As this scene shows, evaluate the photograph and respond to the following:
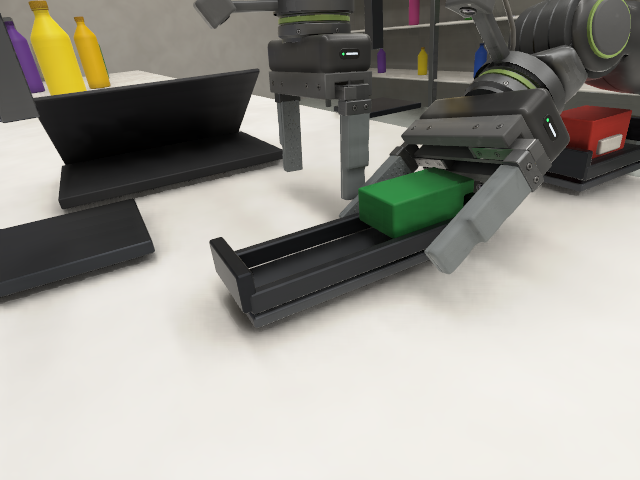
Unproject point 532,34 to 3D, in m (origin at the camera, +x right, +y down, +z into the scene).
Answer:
(0.164, -0.158, 0.317)

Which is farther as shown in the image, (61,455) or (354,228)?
(354,228)

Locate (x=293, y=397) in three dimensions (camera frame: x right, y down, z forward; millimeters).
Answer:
(-13, 78, 204)

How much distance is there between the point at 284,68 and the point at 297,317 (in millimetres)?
237

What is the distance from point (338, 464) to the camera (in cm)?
17.1

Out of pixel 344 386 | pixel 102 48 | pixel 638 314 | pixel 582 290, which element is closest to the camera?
pixel 344 386

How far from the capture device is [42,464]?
7.22 inches

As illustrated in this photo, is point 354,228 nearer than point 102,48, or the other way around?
point 354,228

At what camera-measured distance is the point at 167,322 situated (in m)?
0.269

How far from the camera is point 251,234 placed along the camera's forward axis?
37.9cm

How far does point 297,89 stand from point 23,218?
355mm

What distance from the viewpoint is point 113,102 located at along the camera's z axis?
1.642ft

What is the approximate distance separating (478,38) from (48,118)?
182.31 inches

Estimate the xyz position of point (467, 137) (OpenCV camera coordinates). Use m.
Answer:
(0.100, -0.070, 0.281)

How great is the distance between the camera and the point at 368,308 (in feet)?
0.864

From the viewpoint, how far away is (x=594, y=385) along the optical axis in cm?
19.5

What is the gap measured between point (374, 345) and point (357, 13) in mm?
6485

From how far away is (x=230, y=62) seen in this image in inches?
248.15

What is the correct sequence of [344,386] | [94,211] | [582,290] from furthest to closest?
[94,211]
[582,290]
[344,386]

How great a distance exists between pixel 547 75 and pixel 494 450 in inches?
9.75

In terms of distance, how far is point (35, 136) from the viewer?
97.3 cm

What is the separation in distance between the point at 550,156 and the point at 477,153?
45 millimetres

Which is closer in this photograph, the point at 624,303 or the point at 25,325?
the point at 624,303
